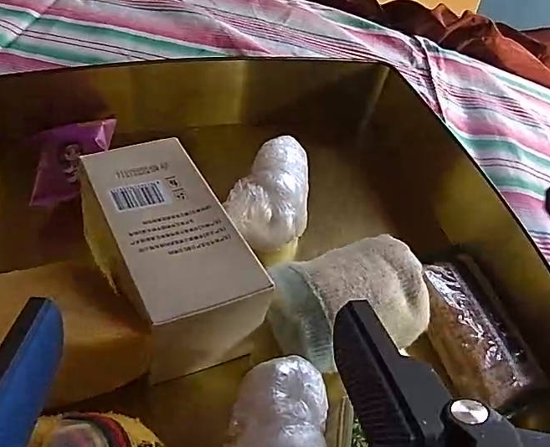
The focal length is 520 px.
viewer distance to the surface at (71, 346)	163 mm
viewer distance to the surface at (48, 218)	254 mm
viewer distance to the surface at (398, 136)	341 mm
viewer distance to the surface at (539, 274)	250 mm
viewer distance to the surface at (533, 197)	373 mm
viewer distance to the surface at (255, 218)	254 mm
